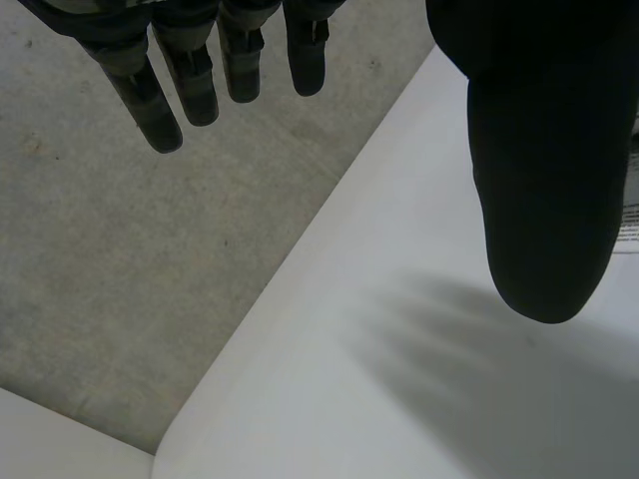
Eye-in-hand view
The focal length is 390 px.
Say how far the point at (282, 129) is from the point at (96, 202). Give it in meters.
0.316 m
How far off is the point at (201, 219) from whoever took this picture, in meters?
0.645 m
What is the depth value of the point at (382, 38), in meters?
0.716 m
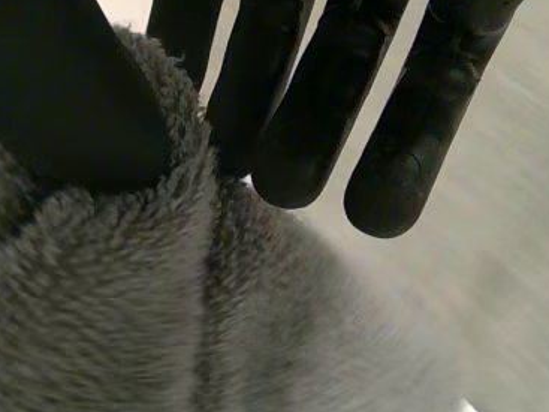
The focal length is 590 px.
Say how far the point at (498, 253) is from the point at (501, 367). Give it in meters.
0.113 m
How far off is the point at (501, 367) from whoever took this picture, in meters?
0.608 m
What is the depth value of the point at (546, 47), in meters?
0.631 m
